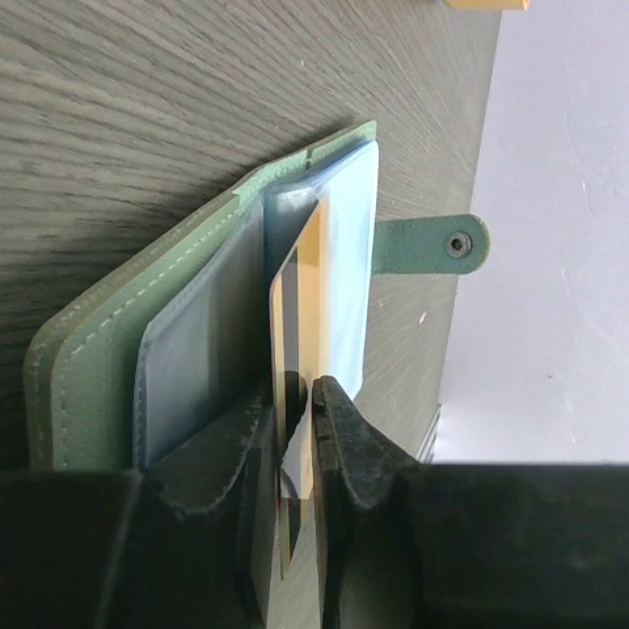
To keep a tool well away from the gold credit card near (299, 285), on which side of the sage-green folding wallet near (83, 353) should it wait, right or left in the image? left
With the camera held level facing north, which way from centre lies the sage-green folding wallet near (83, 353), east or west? west
